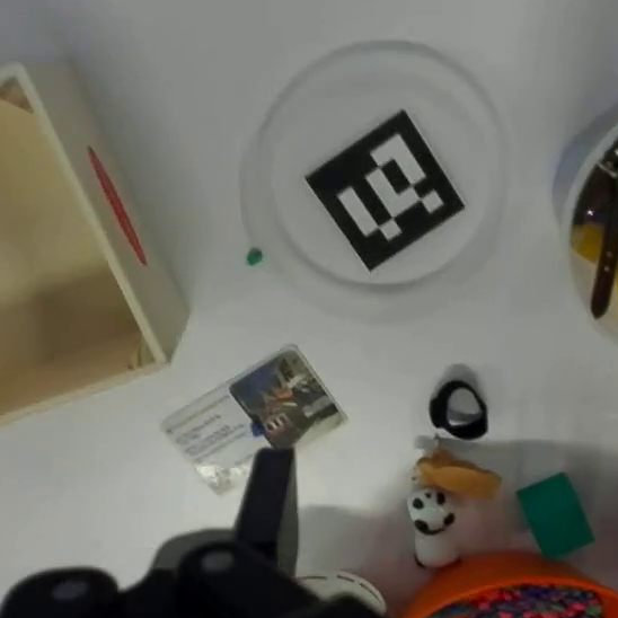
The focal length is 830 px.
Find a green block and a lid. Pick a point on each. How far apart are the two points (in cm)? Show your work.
Green block: pixel (556, 515), depth ≈ 43.7 cm
Lid: pixel (272, 168), depth ≈ 38.3 cm
Gap in the image plane ≈ 22.4 cm
Depth gap = 43.7 − 38.3 = 5.4 cm
Total distance = √(gap in the image plane² + depth gap²) = √(22.4² + 5.4²) = 23.0 cm
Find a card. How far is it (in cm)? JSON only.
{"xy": [261, 415], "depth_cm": 43.8}
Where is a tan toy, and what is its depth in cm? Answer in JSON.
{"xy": [456, 474], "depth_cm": 44.0}
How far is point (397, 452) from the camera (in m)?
0.45
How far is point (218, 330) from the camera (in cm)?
41.7
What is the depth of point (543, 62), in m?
0.37
